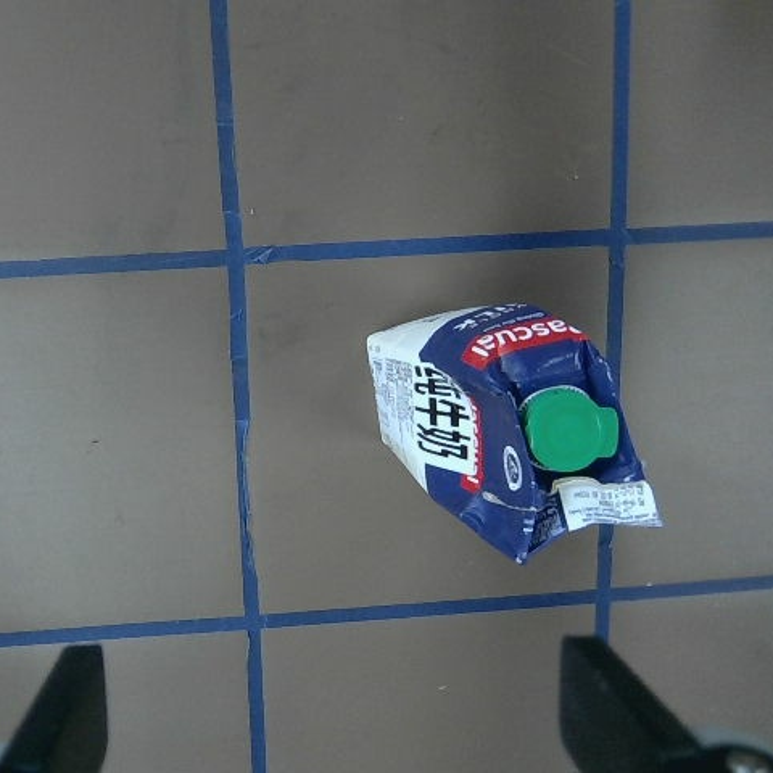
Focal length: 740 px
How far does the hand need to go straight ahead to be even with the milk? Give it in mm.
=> 141
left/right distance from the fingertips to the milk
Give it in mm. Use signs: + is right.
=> 79
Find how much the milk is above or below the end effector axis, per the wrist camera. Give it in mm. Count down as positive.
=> -29
